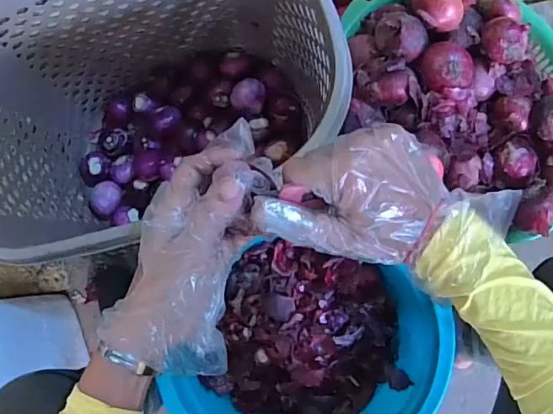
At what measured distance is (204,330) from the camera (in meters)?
0.33

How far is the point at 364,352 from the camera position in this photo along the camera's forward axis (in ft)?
2.46

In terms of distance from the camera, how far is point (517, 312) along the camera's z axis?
311mm

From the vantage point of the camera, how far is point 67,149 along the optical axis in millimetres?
821

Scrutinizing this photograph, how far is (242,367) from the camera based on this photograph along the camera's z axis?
744mm

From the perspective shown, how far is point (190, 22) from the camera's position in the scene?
70.7 centimetres

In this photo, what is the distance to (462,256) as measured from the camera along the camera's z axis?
0.32 m

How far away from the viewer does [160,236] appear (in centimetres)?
33.6

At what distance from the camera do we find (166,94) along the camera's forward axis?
821 millimetres
